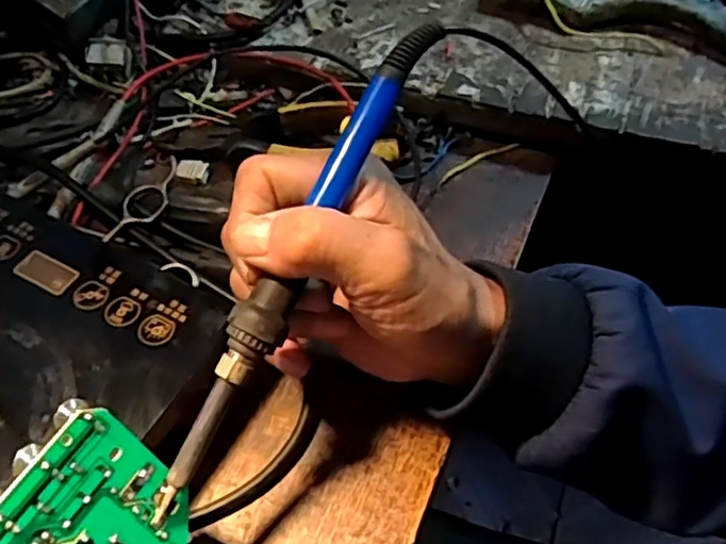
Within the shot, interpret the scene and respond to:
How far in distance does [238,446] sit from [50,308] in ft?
0.357

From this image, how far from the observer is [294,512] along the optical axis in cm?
30.2

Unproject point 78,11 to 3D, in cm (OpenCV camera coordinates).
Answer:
(-19.1, -17.5, 44.0)

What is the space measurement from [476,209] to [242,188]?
18.7 cm

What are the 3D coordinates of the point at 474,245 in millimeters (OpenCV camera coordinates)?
(63, -15, 390)

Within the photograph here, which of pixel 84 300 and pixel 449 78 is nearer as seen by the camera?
pixel 84 300

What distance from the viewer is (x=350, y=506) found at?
30.3cm

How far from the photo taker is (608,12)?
44.4 cm

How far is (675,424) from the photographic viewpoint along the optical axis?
29.9 centimetres

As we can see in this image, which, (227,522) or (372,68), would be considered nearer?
(227,522)

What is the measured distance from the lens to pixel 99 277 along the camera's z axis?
32.0 centimetres

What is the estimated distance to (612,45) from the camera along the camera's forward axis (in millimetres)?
439

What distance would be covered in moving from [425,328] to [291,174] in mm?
79

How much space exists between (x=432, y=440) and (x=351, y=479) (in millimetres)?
42

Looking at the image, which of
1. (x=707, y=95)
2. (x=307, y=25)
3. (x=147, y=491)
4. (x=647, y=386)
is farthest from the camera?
(x=307, y=25)

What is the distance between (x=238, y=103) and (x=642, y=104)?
0.829ft

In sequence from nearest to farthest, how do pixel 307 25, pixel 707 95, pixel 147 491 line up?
pixel 147 491 < pixel 707 95 < pixel 307 25

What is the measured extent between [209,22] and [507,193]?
0.241 metres

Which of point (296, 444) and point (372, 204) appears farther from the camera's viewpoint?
point (296, 444)

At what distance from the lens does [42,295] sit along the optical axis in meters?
0.313

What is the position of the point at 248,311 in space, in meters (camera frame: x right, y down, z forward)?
(-0.042, 0.014, 0.248)

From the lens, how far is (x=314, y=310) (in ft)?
0.902

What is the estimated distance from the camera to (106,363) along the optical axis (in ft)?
0.950
